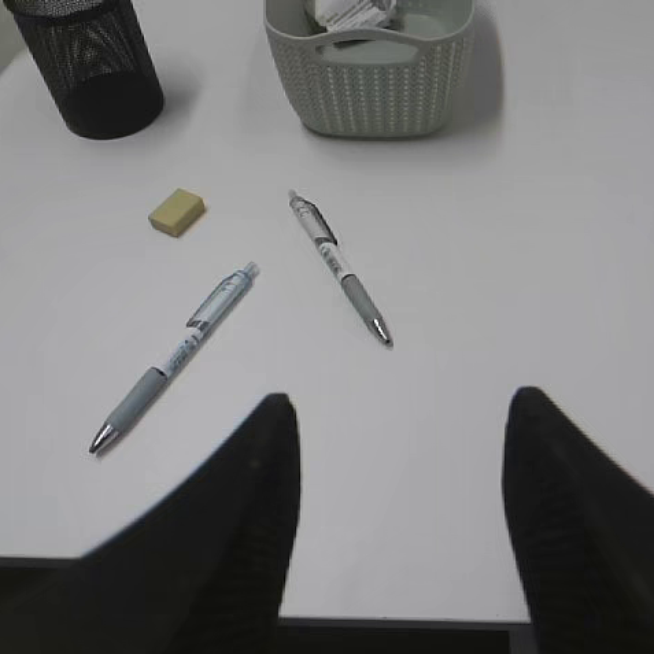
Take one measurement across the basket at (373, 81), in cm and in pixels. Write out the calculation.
True span ≈ 13.3 cm
Edge pixels: (277, 69), (466, 69)
Span in pixels = 466 − 277 = 189 px
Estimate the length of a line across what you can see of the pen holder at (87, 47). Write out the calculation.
True span ≈ 7.6 cm
Edge pixels: (44, 79), (140, 30)
Span in pixels = √((140 − 44)² + (79 − 30)²) = 108 px
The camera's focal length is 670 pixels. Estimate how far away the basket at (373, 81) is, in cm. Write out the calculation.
Depth = focal length × true span ÷ span in pixels = 670 × 13.3 ÷ 189 = 47.1 cm
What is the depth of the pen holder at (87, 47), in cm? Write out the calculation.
Depth = focal length × true span ÷ span in pixels = 670 × 7.6 ÷ 108 = 47.1 cm
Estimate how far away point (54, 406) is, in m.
0.377
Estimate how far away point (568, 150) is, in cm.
50.8
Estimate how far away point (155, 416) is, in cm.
37.4
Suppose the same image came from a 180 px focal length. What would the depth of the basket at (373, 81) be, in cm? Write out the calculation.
Depth = focal length × true span ÷ span in pixels = 180 × 13.3 ÷ 189 = 12.7 cm
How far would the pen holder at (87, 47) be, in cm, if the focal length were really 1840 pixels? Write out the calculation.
Depth = focal length × true span ÷ span in pixels = 1840 × 7.6 ÷ 108 = 129.5 cm
